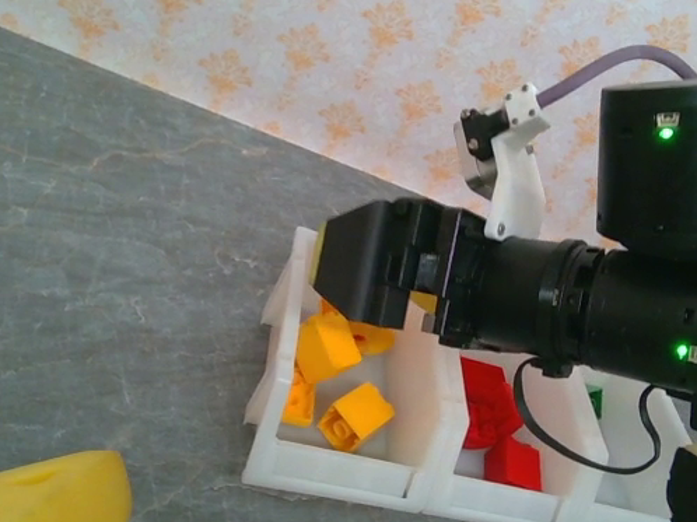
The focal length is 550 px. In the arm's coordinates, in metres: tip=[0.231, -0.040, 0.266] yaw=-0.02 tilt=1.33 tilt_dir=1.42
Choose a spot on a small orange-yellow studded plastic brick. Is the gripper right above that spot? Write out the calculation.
Small orange-yellow studded plastic brick: at (328, 351)
Going straight down, the gripper lands: below the image
Offset right in the image ≈ 0.056 m
Offset up in the image ≈ 0.205 m
Image right, in the arm's axes = (cos(yaw), sin(yaw)) = (cos(-0.02), sin(-0.02)) = (1.000, -0.020)
Image up, in the arm's axes = (-sin(yaw), cos(yaw)) = (0.020, 1.000)
Move = offset right * image right + offset up * image up = 0.056 * (1.000, -0.020) + 0.205 * (0.020, 1.000) = (0.060, 0.204) m
Goal = tip + move = (0.231, -0.040) + (0.060, 0.204) = (0.291, 0.164) m
Length of the move = sqrt(0.060^2 + 0.204^2) = 0.213 m
Lined up (within 0.02 m)? 0.213 >= 0.02, so no
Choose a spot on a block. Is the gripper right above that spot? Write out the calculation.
Block: at (358, 412)
Going straight down, the gripper lands: below the image
Offset right in the image ≈ 0.089 m
Offset up in the image ≈ 0.177 m
Image right, in the arm's axes = (cos(yaw), sin(yaw)) = (cos(-0.02), sin(-0.02)) = (1.000, -0.020)
Image up, in the arm's axes = (-sin(yaw), cos(yaw)) = (0.020, 1.000)
Move = offset right * image right + offset up * image up = 0.089 * (1.000, -0.020) + 0.177 * (0.020, 1.000) = (0.093, 0.175) m
Goal = tip + move = (0.231, -0.040) + (0.093, 0.175) = (0.324, 0.135) m
Length of the move = sqrt(0.093^2 + 0.175^2) = 0.198 m
Lined up (within 0.02 m)? 0.198 >= 0.02, so no
